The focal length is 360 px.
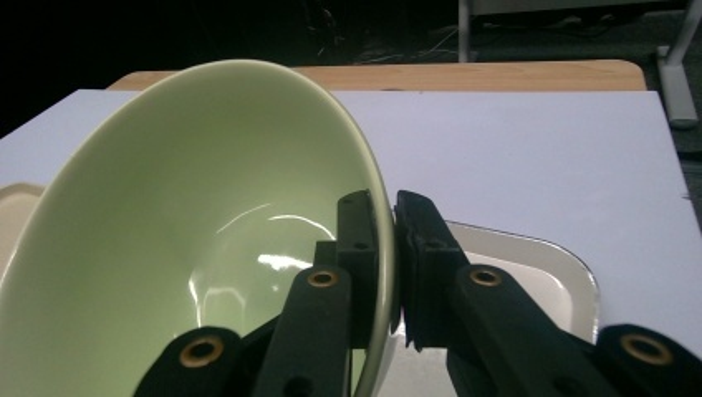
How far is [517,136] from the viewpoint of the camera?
0.982 ft

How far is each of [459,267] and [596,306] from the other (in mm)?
145

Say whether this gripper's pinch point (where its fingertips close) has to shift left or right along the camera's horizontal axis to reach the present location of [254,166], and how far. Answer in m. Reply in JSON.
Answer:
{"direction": "left", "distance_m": 0.054}

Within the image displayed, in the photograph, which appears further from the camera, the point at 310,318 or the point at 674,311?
the point at 674,311

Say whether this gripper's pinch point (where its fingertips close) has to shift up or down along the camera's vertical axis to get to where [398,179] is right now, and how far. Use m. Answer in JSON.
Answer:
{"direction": "up", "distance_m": 0.025}

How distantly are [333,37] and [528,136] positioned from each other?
1688 millimetres

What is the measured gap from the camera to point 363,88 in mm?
443

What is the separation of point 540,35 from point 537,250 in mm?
1886

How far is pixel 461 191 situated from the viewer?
269 millimetres

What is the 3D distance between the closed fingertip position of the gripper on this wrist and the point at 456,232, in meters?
0.131

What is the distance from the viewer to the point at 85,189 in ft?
0.490

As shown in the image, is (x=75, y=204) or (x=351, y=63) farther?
(x=351, y=63)

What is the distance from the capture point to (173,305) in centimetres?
16.9

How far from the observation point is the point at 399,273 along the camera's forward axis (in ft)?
0.273

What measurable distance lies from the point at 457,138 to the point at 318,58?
1.636 meters

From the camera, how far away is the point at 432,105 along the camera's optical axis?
357 millimetres

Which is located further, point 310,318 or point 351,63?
point 351,63

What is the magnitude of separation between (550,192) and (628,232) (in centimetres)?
5.1

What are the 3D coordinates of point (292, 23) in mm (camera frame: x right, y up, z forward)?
(-261, 804, 1635)

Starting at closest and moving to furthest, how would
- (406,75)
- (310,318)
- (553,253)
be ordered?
(310,318)
(553,253)
(406,75)

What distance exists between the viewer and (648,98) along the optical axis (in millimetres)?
297

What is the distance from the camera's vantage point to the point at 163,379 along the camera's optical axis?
0.051 m

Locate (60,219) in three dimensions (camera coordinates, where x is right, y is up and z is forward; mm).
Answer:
(-115, -8, 142)

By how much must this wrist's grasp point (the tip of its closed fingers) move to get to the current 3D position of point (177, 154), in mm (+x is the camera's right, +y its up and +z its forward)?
(-89, 29, 55)

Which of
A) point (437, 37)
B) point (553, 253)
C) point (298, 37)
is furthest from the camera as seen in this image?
point (437, 37)

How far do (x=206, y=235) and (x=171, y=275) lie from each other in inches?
0.96

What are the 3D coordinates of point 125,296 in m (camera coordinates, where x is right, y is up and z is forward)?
(-0.101, -0.044, 0.161)
